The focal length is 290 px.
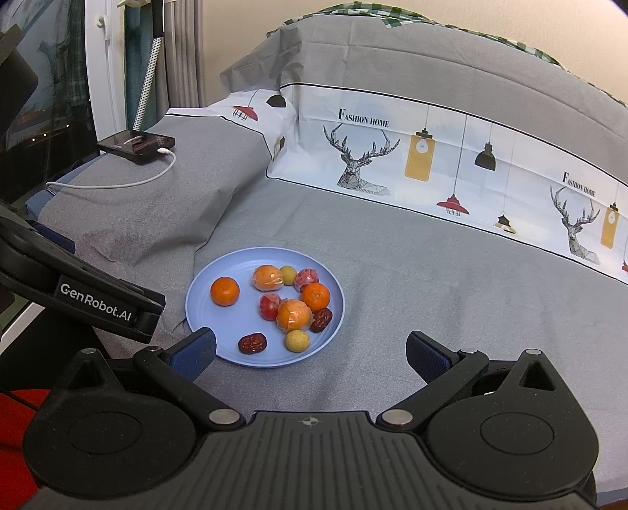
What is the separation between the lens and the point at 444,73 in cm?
54.5

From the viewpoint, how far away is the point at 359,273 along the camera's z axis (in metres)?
0.441

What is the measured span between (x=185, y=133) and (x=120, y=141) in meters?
0.121

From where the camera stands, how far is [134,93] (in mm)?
741

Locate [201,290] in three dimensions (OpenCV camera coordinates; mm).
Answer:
(-147, 36, 369)

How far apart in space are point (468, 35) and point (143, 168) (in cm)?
76.3

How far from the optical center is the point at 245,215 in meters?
0.539

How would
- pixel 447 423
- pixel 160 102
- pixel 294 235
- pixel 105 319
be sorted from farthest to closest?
1. pixel 160 102
2. pixel 294 235
3. pixel 105 319
4. pixel 447 423

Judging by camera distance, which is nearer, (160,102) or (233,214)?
(233,214)

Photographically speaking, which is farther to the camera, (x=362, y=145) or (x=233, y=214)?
(x=362, y=145)

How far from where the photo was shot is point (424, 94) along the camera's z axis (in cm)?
58.5

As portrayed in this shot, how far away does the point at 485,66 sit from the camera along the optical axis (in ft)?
1.630

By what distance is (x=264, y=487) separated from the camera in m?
0.037

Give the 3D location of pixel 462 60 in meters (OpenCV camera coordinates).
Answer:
(0.358, -0.487, 0.513)

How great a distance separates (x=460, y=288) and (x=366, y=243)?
0.176m

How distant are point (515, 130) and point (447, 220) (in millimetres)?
315

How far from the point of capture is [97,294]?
0.091 meters

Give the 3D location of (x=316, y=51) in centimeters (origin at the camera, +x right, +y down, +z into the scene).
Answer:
(1.0, -53.7, 60.5)

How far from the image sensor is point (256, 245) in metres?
0.472

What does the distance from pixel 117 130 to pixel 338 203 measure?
952mm

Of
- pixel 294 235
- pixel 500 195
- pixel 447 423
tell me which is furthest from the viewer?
pixel 500 195

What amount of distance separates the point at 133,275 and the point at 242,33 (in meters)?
0.972
